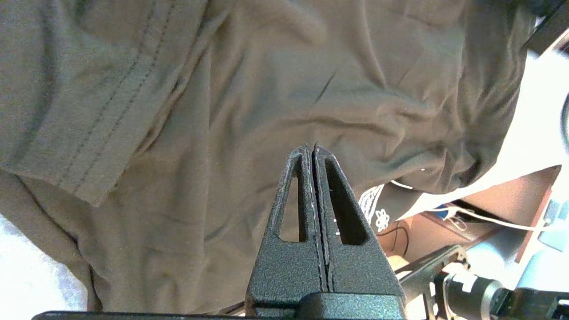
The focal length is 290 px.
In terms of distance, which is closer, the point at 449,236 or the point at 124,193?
the point at 124,193

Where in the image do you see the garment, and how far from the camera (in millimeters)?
[222,89], 165 millimeters

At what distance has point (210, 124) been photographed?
0.166 metres

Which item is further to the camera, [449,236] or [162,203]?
[449,236]

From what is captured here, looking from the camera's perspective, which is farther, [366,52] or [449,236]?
[449,236]

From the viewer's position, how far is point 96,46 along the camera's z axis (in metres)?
0.125

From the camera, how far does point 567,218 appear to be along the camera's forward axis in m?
0.981

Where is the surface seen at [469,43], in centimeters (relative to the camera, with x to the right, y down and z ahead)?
(17.5, -11.3, 27.1)

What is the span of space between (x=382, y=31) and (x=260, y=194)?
14.8 cm

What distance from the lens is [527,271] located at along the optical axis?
44.93 inches

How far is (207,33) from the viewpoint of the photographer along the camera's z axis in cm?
15.0

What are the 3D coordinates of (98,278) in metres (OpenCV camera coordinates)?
(-0.103, 0.064, 0.159)

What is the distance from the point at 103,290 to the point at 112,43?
0.427ft

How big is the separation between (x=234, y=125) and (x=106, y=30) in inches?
2.97

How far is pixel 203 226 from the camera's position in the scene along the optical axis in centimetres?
17.0

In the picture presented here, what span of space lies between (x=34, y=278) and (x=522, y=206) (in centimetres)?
137.3

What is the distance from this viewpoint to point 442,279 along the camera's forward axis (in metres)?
0.519

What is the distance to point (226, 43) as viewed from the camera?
6.25 inches
